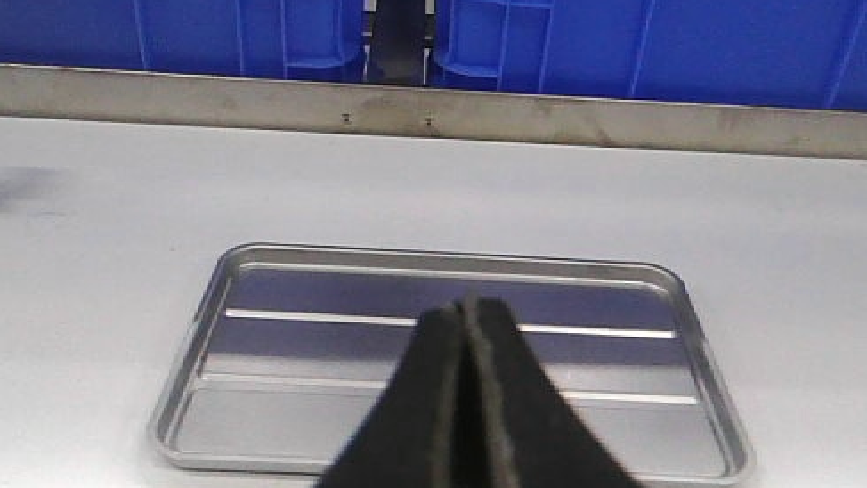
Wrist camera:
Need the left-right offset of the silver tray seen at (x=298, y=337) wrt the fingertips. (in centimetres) Left 7.4 cm
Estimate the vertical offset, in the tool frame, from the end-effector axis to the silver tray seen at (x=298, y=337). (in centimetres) Down 16.0 cm
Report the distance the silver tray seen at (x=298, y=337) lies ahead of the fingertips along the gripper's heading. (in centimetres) 24.8 cm
